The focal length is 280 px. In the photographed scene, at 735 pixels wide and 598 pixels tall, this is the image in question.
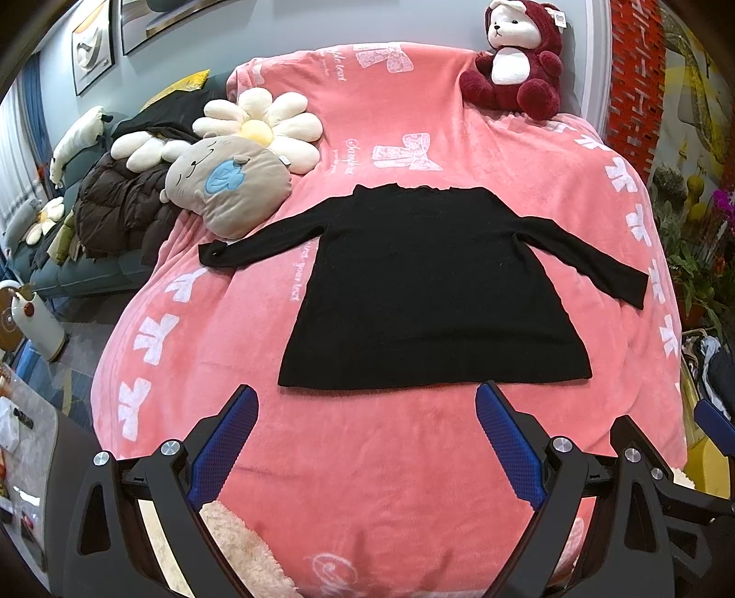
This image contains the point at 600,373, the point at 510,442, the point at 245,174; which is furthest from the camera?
the point at 245,174

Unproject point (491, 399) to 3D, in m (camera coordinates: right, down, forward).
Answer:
(0.047, 0.034, 0.097)

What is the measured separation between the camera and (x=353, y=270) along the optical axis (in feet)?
1.428

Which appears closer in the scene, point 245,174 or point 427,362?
point 427,362

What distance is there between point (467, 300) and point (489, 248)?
0.143 m

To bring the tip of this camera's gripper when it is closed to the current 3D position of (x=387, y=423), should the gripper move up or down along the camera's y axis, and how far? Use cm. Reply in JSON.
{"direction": "down", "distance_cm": 9.0}

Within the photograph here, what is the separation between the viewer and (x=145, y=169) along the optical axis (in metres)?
0.640

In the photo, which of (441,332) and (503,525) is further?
(441,332)

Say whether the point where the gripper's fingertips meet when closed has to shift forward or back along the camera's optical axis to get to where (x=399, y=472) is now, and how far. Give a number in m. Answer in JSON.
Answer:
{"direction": "forward", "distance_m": 0.130}

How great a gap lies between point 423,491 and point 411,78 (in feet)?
4.098

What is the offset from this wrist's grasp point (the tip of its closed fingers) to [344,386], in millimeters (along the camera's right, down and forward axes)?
(-26, 53, 182)

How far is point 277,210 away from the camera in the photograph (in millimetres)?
687

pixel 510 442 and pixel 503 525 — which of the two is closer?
pixel 510 442

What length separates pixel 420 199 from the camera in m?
0.580

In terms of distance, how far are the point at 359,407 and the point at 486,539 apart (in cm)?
20.9

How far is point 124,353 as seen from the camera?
1.332 ft

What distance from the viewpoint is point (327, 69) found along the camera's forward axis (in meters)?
0.856

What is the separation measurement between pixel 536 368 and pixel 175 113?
129.4 cm

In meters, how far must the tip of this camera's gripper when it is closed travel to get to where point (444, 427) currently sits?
0.198

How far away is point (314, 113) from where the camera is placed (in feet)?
3.044

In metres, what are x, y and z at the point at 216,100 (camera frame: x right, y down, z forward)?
(-0.622, -0.855, 0.809)

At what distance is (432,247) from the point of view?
0.464m

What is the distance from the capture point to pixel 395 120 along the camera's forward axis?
91.3 cm

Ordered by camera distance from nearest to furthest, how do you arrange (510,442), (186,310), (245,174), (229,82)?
(510,442) < (186,310) < (245,174) < (229,82)

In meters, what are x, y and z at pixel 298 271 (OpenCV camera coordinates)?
(-0.118, -0.063, 0.471)

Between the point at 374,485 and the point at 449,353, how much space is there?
0.572ft

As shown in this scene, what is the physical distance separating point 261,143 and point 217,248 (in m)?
0.537
